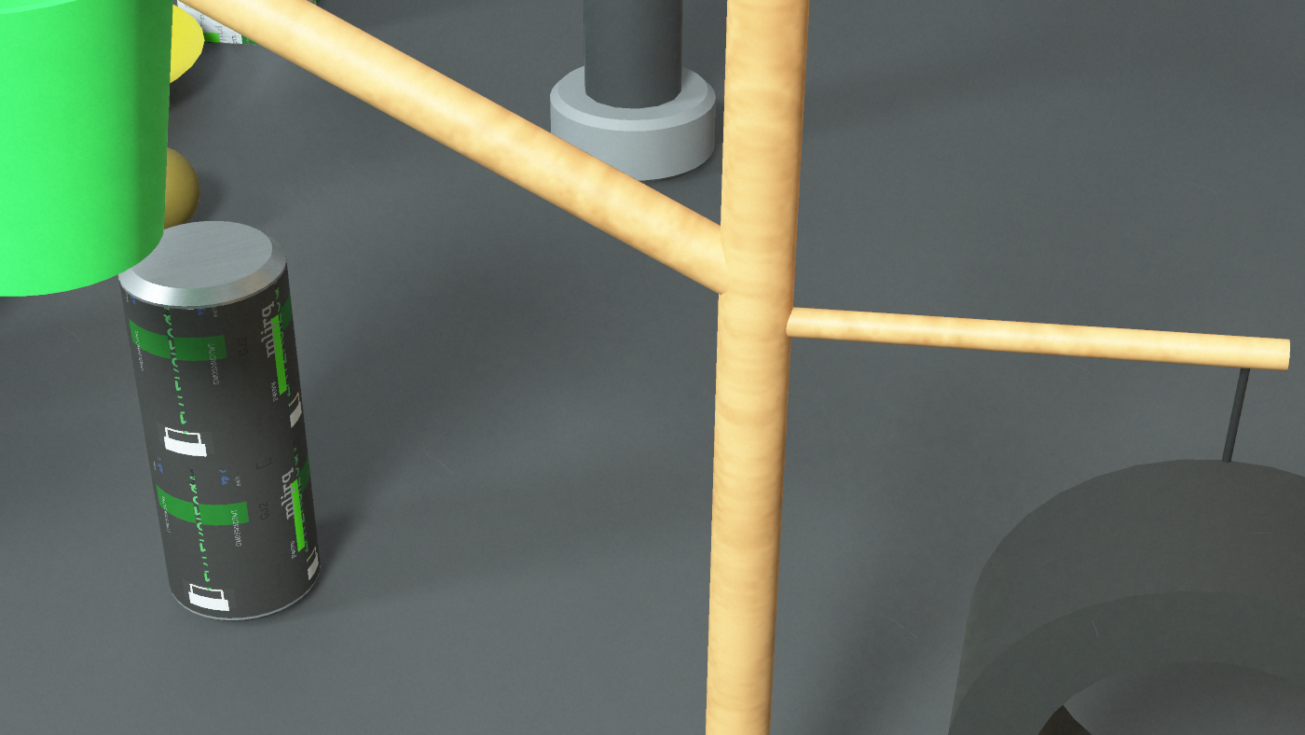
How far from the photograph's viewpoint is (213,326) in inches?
23.25

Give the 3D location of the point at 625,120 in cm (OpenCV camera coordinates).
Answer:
(-1.4, -12.1, 92.7)

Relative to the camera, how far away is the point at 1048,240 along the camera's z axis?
35.39 inches

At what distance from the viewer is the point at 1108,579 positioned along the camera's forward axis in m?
0.395

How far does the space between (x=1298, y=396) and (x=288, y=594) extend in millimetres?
421

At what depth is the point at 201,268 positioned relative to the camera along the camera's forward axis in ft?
1.961

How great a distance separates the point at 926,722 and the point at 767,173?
0.277 meters

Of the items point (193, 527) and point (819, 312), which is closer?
point (819, 312)

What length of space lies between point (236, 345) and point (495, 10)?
0.583m

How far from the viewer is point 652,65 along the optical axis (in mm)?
929

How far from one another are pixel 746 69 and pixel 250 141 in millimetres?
641

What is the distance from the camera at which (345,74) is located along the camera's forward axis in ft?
1.348

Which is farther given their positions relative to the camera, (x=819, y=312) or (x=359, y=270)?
(x=359, y=270)

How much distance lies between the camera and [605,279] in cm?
86.4

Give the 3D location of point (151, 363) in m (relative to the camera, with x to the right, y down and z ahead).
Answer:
(-0.160, -0.001, 0.602)

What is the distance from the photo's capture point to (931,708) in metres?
0.624

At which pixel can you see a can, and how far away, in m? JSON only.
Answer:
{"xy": [224, 419], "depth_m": 0.609}

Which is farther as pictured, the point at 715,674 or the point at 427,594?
the point at 427,594
